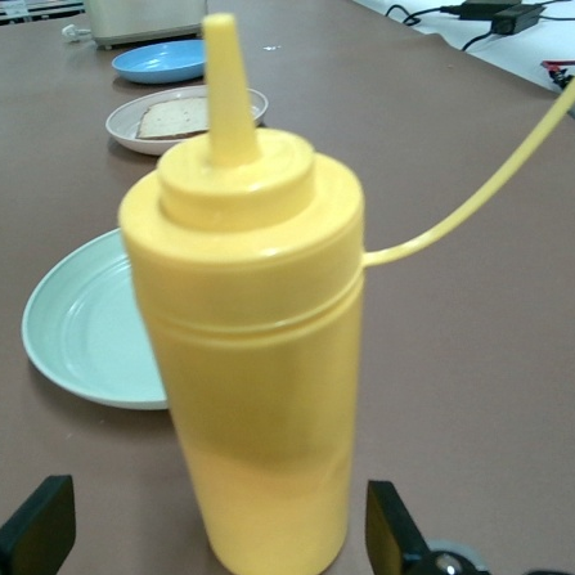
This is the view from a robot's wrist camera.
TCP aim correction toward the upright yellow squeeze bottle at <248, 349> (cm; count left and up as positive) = (-0.8, +5.6)
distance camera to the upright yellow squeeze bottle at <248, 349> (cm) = 11.5
